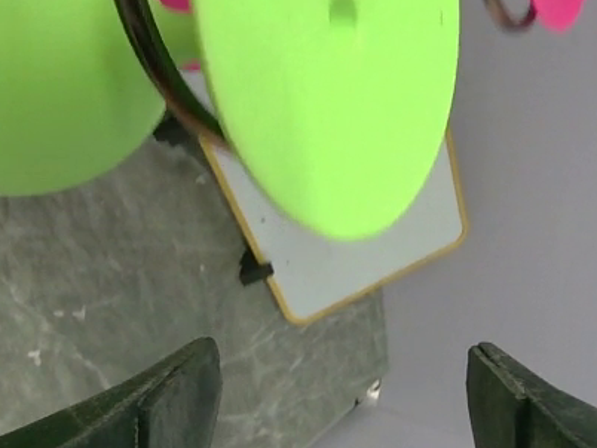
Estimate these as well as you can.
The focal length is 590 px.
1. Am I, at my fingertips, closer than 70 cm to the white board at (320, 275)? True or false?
True.
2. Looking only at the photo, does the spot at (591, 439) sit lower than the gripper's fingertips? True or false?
True.
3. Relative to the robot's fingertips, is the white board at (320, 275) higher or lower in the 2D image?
Higher.
